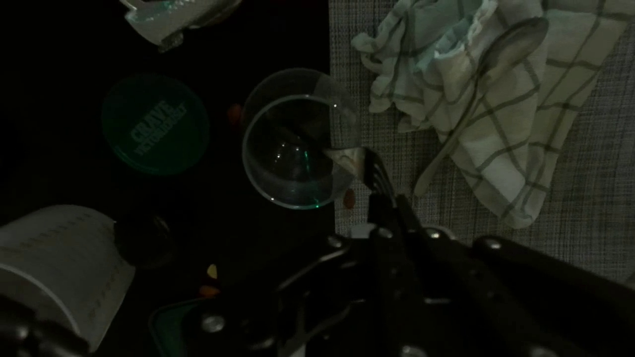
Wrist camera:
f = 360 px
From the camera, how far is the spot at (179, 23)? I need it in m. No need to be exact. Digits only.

0.21

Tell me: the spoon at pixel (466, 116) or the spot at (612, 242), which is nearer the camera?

spoon at pixel (466, 116)

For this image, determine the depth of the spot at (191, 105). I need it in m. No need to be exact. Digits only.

0.30

